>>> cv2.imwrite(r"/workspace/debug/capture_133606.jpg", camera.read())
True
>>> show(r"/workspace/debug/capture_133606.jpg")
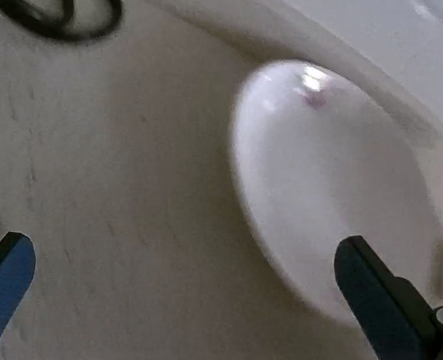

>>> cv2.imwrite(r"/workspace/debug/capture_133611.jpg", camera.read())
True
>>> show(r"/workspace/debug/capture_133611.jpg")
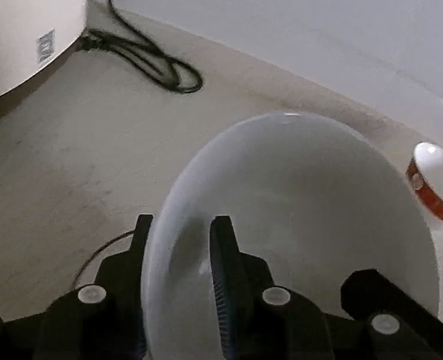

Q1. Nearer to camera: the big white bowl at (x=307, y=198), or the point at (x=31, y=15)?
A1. The big white bowl at (x=307, y=198).

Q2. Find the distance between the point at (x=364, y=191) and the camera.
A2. 0.148 m.

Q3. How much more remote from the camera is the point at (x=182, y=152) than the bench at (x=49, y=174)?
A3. 0.062 m.

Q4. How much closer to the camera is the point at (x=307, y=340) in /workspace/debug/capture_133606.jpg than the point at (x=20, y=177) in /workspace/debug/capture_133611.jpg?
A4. 0.100 m.

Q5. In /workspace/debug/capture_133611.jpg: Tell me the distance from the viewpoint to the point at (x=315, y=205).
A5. 0.158 m.

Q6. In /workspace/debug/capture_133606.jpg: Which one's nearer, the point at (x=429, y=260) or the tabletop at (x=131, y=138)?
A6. The tabletop at (x=131, y=138).

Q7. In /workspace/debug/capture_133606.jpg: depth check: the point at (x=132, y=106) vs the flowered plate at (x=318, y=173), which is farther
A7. The flowered plate at (x=318, y=173).

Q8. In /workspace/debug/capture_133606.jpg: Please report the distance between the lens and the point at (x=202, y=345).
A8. 0.126 m.

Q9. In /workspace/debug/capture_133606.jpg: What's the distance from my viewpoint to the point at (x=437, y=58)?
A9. 0.189 m.

